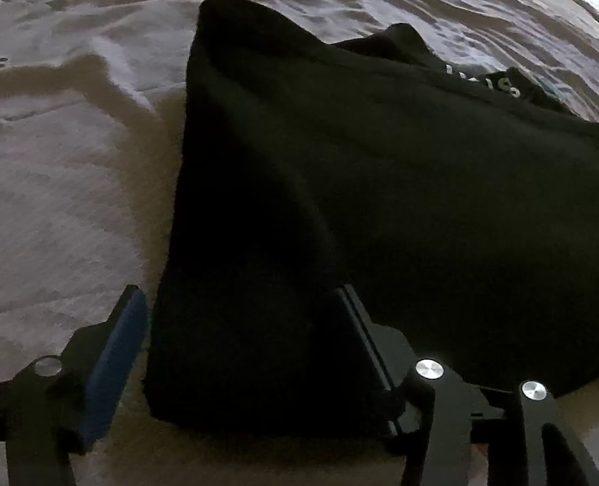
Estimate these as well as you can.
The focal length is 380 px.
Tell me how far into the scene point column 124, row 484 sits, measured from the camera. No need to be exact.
10cm
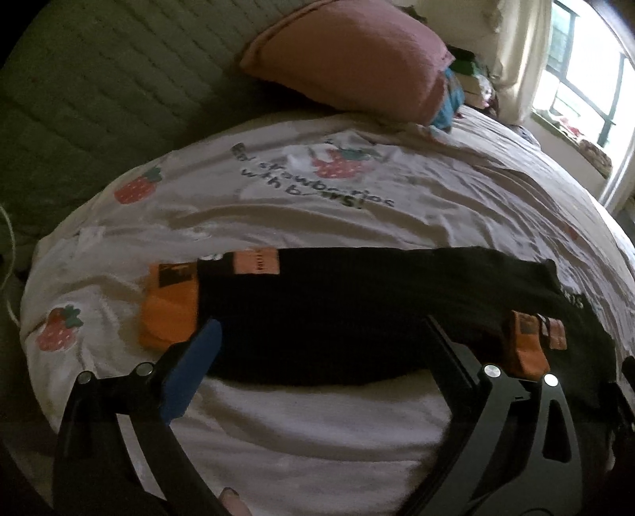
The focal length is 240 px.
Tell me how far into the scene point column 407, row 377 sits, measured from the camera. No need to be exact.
17cm
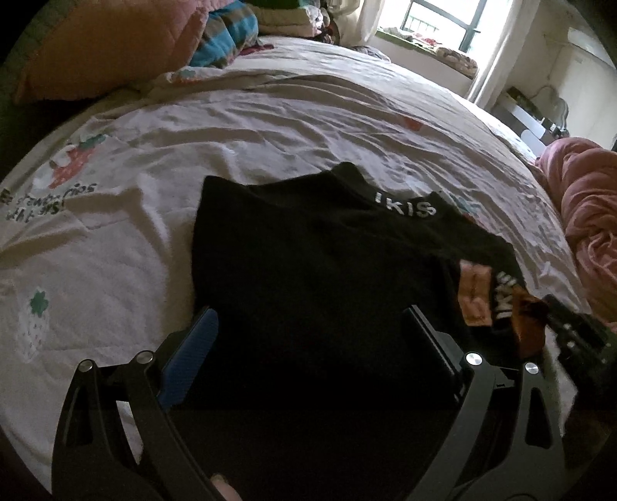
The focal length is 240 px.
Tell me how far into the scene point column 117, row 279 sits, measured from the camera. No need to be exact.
15cm
